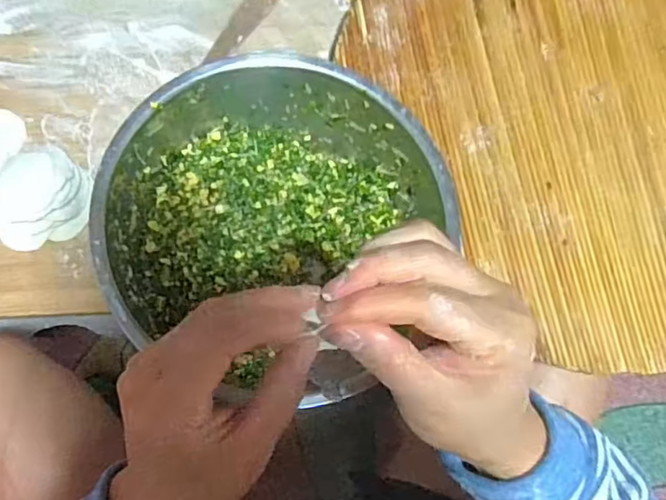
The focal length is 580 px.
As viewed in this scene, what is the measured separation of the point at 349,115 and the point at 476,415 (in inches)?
10.26

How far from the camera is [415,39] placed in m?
0.540

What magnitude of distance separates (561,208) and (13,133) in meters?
0.472

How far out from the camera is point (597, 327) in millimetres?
515

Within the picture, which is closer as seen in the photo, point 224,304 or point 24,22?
point 224,304

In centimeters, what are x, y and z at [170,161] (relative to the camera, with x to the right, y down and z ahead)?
(-13.2, -7.1, 44.8)

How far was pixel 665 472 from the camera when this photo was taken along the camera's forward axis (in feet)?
3.394

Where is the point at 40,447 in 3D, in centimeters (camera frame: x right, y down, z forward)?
(-25.6, 17.3, 46.6)

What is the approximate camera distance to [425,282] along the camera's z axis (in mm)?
260

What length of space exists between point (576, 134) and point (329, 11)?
0.245 meters

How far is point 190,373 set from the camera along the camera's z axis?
0.744 feet

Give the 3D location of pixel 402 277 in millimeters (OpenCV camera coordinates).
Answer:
(27, 12, 259)

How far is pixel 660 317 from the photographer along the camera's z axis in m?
0.528

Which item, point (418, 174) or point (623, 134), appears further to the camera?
point (623, 134)

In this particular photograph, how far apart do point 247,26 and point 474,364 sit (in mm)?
382

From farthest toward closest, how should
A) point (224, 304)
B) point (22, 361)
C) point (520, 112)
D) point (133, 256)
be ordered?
1. point (520, 112)
2. point (22, 361)
3. point (133, 256)
4. point (224, 304)

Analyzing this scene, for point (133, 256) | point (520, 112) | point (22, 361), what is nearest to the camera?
point (133, 256)

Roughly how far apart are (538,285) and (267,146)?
0.249 meters

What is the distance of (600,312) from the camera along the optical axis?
1.703 ft

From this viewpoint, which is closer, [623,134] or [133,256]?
[133,256]

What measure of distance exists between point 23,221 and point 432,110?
1.179 feet

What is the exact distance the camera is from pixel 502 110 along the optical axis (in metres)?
0.542

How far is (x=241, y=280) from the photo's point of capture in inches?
16.47
